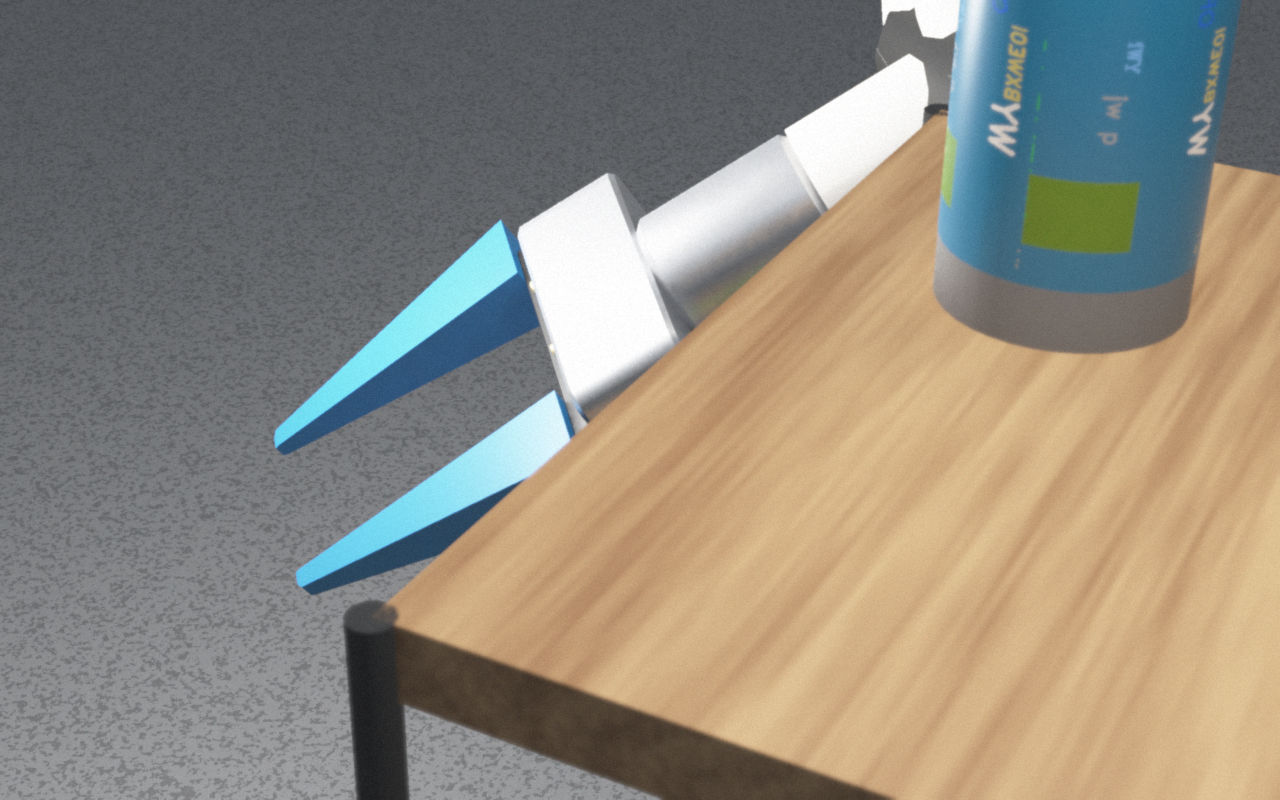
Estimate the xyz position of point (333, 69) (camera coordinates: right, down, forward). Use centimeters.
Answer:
(-30.0, -32.3, 194.2)

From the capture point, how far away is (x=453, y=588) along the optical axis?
1.175ft

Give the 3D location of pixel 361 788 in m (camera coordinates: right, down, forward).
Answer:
(-0.051, 0.071, 0.365)

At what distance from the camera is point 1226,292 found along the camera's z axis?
0.468 m

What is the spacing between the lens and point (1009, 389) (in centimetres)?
42.5

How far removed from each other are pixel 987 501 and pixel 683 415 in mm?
67

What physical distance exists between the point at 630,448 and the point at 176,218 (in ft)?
4.257

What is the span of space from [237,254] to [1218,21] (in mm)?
1245

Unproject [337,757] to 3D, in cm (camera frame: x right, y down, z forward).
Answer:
(-15.9, 18.8, 104.3)

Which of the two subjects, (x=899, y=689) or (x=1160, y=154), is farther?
(x=1160, y=154)

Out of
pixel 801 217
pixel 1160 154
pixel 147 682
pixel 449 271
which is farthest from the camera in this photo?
pixel 147 682

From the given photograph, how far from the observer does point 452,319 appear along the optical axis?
71.7cm

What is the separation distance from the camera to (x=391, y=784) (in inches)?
14.32

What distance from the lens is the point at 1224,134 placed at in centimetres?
182.4

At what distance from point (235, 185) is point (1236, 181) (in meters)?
1.277

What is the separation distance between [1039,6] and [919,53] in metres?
0.250

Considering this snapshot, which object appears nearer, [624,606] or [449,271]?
[624,606]

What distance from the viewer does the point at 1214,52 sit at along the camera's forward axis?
0.414 m

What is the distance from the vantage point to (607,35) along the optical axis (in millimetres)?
2039

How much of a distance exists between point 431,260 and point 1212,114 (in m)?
1.182

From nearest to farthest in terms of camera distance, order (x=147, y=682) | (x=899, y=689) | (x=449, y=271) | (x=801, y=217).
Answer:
(x=899, y=689) < (x=801, y=217) < (x=449, y=271) < (x=147, y=682)

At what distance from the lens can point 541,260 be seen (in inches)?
27.38

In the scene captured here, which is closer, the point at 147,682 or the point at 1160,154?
the point at 1160,154
